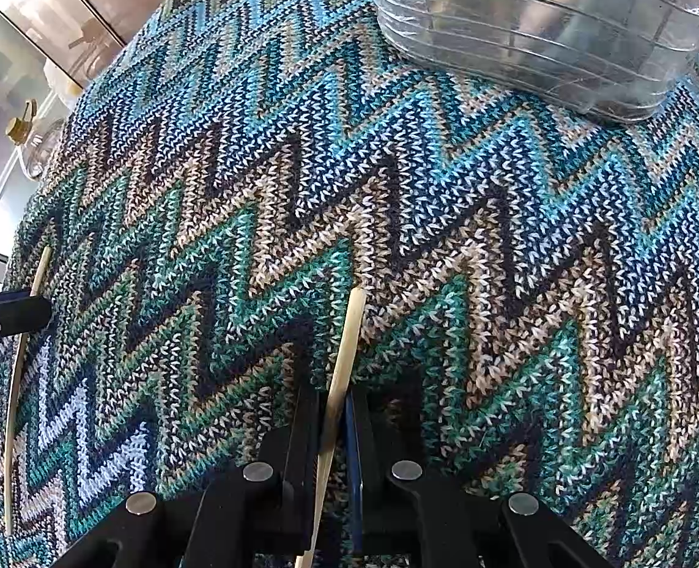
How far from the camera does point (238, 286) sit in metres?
0.135

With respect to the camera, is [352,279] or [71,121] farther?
[71,121]

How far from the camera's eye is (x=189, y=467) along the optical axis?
0.397 ft

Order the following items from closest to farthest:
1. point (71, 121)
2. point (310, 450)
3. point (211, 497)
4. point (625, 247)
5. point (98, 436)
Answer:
point (211, 497) < point (310, 450) < point (625, 247) < point (98, 436) < point (71, 121)

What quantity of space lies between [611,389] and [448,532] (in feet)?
0.268

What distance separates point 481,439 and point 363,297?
59mm

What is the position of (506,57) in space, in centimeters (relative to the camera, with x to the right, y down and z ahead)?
(6.2, -9.0, 12.0)

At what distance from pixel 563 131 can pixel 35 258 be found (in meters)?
0.278

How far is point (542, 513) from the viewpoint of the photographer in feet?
0.192

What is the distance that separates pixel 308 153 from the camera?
0.144m

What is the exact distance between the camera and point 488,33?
0.113 metres

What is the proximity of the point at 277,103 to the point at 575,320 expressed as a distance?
0.149m

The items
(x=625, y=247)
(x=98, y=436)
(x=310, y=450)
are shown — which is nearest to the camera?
(x=310, y=450)

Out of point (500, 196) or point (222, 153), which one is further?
point (222, 153)

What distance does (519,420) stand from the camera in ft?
0.341

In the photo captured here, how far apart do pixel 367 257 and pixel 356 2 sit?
0.155m

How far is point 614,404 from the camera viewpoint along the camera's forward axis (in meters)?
0.097

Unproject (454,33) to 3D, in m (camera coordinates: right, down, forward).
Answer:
(0.042, -0.099, 0.121)

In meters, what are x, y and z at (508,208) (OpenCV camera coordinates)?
(0.055, -0.026, 0.121)

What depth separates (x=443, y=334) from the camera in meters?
0.116

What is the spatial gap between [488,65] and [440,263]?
88 millimetres

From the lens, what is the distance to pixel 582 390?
0.102 metres
